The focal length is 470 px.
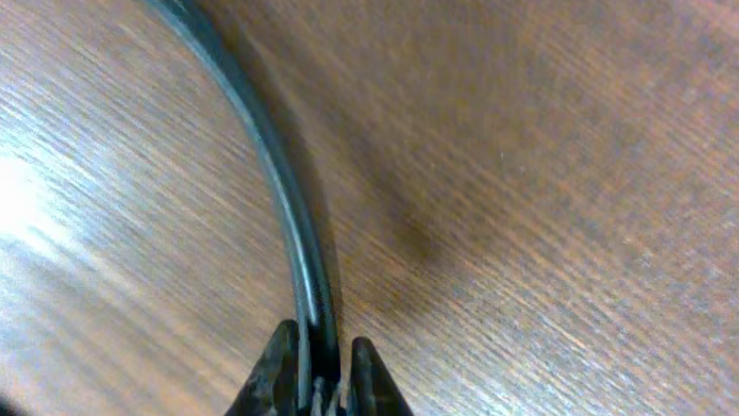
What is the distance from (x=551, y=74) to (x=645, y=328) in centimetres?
5.9

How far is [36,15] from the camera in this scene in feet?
0.366

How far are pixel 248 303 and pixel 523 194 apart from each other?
0.069 metres

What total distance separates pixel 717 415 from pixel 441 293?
0.208 ft

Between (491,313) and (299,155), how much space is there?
0.187ft

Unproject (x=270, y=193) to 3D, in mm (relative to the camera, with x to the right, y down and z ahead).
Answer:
(-24, -3, 111)

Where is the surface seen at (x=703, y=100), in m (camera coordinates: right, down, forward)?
(0.070, -0.023, 0.103)

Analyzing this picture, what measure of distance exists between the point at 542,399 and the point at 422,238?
4.5 cm

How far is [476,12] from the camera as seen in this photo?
0.343 ft

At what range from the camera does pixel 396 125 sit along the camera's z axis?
0.353 ft

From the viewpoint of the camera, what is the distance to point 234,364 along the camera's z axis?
4.53 inches

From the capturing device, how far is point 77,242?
11.6 centimetres

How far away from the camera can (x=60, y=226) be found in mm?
115

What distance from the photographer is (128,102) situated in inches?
4.40

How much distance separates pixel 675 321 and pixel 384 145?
0.241 feet

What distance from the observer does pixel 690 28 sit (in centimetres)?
10.2

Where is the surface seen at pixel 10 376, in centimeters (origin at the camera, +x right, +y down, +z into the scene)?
(-9.6, 4.5, 12.0)

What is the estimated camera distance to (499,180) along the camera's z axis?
0.107 m
